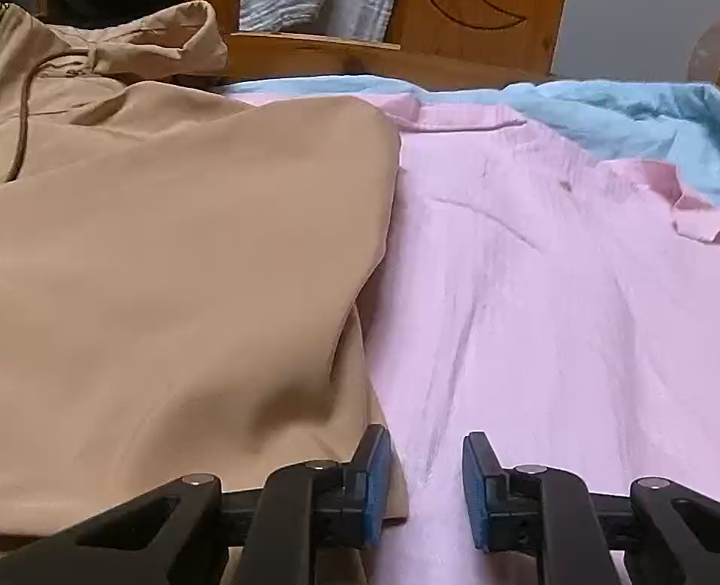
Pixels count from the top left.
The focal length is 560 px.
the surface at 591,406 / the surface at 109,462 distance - 15.0 cm.
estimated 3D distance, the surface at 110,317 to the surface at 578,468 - 16.0 cm.
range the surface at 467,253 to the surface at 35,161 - 23.4 cm.
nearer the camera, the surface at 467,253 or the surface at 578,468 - The surface at 578,468.
